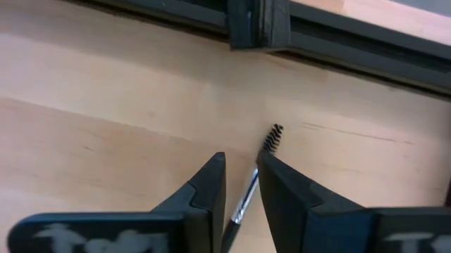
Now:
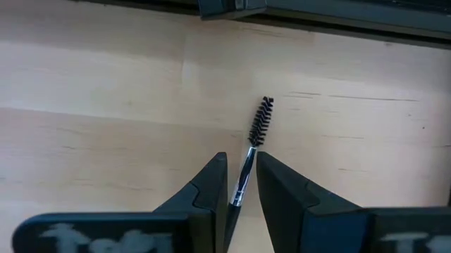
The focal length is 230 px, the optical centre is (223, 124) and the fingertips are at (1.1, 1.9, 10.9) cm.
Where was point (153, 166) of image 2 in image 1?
[162, 175]
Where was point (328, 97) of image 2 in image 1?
[332, 131]
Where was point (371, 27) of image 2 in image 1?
[377, 73]
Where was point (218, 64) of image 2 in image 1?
[236, 89]
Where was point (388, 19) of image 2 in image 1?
[394, 69]
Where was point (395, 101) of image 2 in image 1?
[393, 142]
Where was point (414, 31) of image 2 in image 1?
[416, 82]
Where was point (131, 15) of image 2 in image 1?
[164, 35]
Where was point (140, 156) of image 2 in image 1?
[151, 164]
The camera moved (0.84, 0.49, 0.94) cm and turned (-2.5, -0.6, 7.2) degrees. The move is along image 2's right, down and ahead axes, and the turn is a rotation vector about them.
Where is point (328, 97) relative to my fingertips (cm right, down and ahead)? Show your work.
Match in image 1: (332, 131)
Lens distortion: small
Without the rotation = (332, 131) rotated by (2.5, 0.6, -7.2) degrees = (334, 107)
Shift in y = 107 - 97 = 10 px
Pixels from centre = 107 - 124 = -17 px
Depth = (focal length · move down - pixels from centre · move ahead) / shift = (230 · 0.49 - (-17) · 0.94) / 10 = (112.7 - (-15.98)) / 10 = 128.68 / 10 = 12.9 cm
Right of the camera = (x - centre x) · depth / focal length = (328 - 223) · 12.9 / 230 = 5.9 cm
Down from the camera = (y - centre y) · depth / focal length = (97 - 124) · 12.9 / 230 = -1.5 cm
From the fingertips = (right, down, depth) - fingertips = (5.9, -1.5, 12.9) - (1.1, 1.9, 10.9) = (4.8, -3.4, 2.0) cm
Between the fingers? no
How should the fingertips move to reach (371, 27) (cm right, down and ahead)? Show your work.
Match in image 1: (377, 73)
Lens distortion: small, but the shift is too small to rely on once the turn is undone
Depth ≈ 11.2 cm
Right of the camera = (x - centre x) · depth / focal length = (371 - 223) · 11.2 / 230 = 7.2 cm
Down from the camera = (y - centre y) · depth / focal length = (27 - 124) · 11.2 / 230 = -4.7 cm
From the fingertips = (right, down, depth) - fingertips = (7.2, -4.7, 11.2) - (1.1, 1.9, 10.9) = (6.1, -6.6, 0.3) cm
Between the fingers? no
